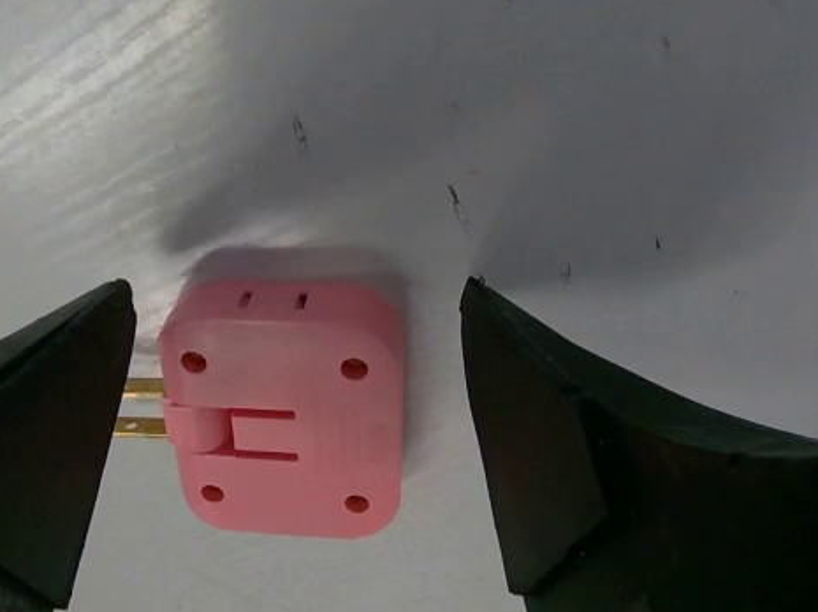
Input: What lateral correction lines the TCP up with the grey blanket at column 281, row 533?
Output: grey blanket not found
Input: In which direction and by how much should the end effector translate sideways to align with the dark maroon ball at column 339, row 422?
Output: not in view
